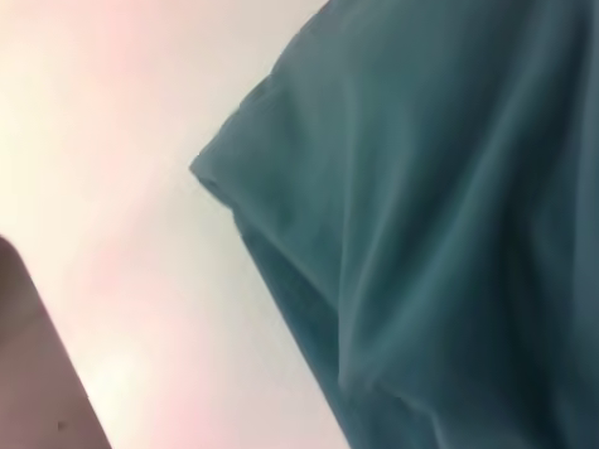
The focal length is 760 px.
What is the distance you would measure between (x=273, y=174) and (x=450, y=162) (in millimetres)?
89

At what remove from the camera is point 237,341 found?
345mm

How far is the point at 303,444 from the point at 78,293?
0.147m

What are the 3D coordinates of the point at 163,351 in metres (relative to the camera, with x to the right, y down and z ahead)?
(-0.064, 0.059, 0.362)

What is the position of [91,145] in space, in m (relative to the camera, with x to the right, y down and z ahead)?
(-0.111, -0.042, 0.413)

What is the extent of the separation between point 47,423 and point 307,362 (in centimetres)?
59.9

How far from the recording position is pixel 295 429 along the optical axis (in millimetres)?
322

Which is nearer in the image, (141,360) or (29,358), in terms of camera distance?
(141,360)

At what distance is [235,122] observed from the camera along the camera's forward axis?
1.200 ft

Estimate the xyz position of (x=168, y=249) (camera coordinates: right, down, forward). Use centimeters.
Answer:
(-6.4, 1.2, 37.5)

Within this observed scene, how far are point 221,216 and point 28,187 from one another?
4.98 inches

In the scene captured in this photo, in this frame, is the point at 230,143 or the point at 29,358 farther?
the point at 29,358

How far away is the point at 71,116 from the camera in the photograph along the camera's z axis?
1.391 feet

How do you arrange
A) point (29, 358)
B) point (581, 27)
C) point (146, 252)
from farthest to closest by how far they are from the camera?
point (29, 358)
point (146, 252)
point (581, 27)

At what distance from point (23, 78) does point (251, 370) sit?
0.229m

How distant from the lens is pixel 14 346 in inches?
28.01

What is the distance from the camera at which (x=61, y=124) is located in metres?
0.426

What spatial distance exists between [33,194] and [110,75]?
77mm

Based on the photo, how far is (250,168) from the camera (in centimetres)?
34.9

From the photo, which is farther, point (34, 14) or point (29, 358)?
point (29, 358)

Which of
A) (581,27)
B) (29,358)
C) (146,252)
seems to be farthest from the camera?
(29,358)

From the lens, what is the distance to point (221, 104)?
382 millimetres

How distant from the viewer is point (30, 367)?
0.743 m
